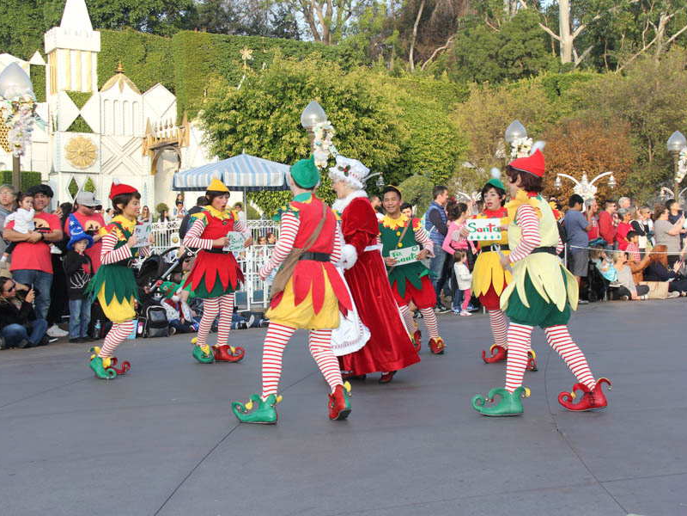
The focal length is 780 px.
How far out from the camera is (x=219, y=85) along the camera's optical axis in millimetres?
28327

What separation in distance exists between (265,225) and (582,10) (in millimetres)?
40392

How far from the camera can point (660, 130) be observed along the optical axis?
3376cm

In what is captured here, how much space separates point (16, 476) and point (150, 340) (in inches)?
256

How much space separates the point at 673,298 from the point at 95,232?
35.8 ft

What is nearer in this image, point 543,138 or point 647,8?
point 543,138

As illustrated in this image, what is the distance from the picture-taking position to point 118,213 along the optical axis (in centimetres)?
788

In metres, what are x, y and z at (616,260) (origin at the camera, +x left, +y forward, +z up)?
(-5.43, 15.55, -0.04)

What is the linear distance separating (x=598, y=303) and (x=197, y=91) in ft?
96.6

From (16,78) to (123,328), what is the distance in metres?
6.02

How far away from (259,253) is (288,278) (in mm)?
8913

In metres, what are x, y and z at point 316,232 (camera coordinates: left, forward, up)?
(0.19, 5.57, 0.18)

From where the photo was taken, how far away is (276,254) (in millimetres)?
5479

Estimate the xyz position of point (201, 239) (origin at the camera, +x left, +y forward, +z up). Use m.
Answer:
(1.46, 8.06, 0.19)

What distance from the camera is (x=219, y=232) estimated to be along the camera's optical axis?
8.18m

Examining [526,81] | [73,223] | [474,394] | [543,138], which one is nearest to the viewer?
[474,394]

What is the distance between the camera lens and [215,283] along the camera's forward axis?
27.1 ft

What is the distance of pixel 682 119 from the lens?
107 ft

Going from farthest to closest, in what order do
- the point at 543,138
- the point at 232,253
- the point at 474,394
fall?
the point at 543,138 → the point at 232,253 → the point at 474,394

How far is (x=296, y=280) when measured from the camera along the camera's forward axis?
5560mm

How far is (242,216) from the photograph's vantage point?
56.8ft

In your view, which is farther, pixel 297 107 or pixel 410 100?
pixel 410 100

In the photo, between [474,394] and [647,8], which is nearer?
[474,394]
